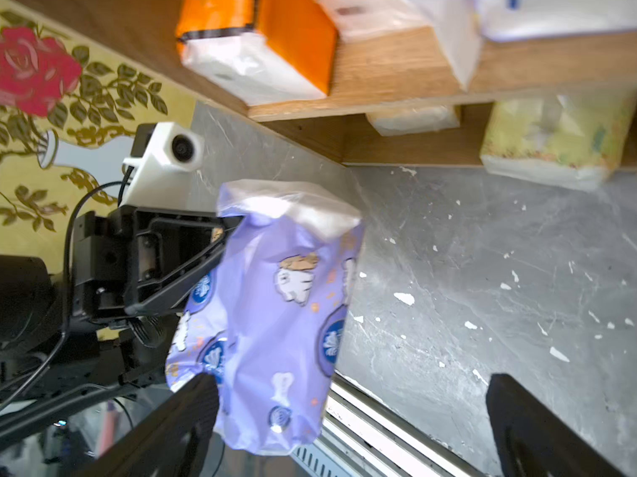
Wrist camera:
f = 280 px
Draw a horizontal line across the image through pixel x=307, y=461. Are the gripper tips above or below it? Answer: above
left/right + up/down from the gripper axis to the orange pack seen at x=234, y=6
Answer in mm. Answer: left 64 millimetres and up 120 millimetres
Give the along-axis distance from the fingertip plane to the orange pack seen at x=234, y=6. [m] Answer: around 0.126 metres
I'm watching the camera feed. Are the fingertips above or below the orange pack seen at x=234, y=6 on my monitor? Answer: below
